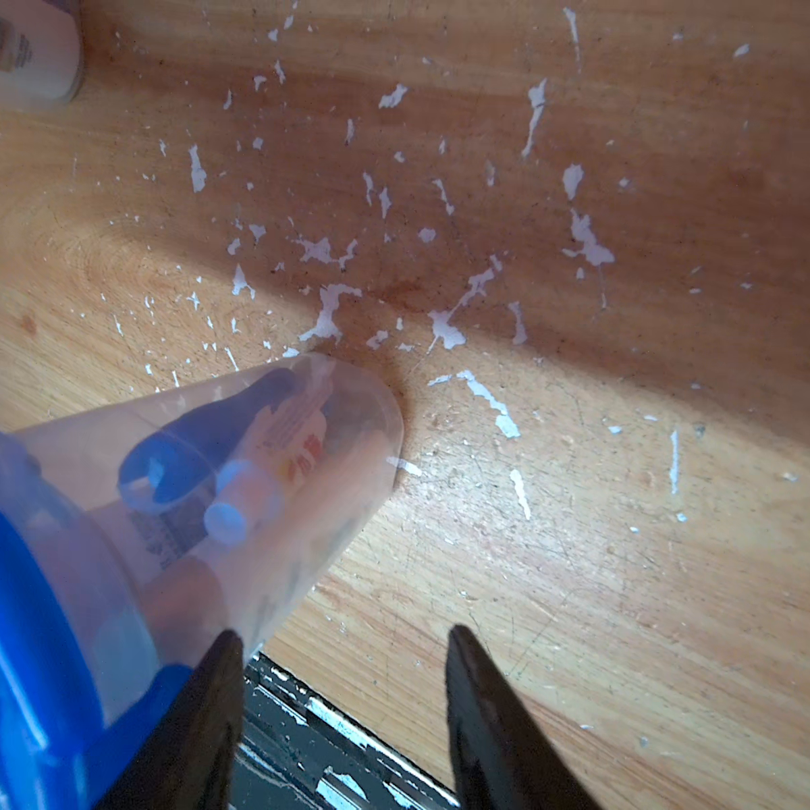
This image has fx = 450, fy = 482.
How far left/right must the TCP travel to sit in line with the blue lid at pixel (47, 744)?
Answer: 1.9 inches to the left
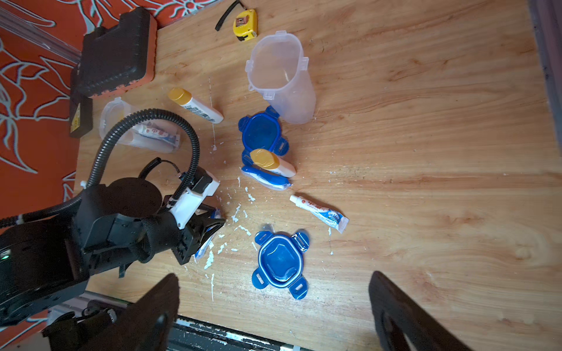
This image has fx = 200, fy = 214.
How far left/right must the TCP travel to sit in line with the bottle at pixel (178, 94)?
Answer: 6.9 inches to the left
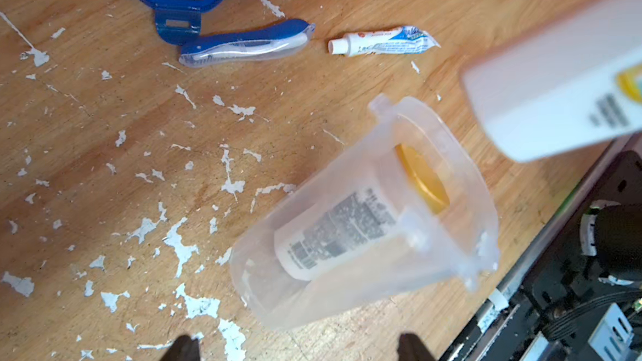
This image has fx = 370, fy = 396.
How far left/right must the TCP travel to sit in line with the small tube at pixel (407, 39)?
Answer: 3.8 inches to the right
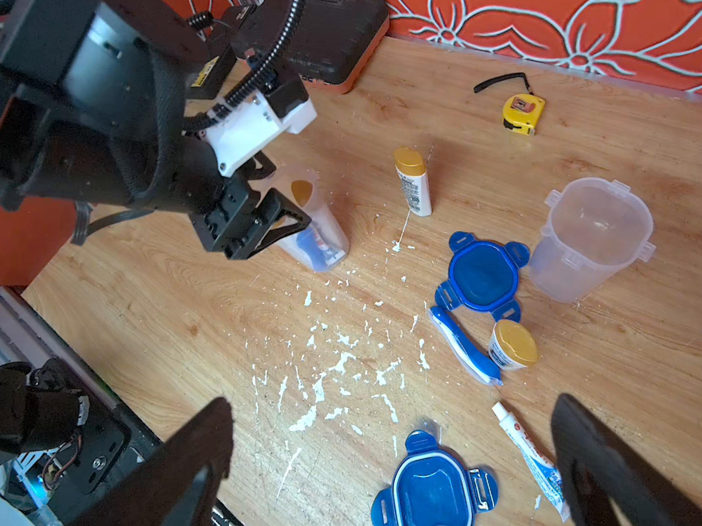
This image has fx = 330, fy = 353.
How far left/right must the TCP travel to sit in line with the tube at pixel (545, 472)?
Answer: 5.8 inches to the right
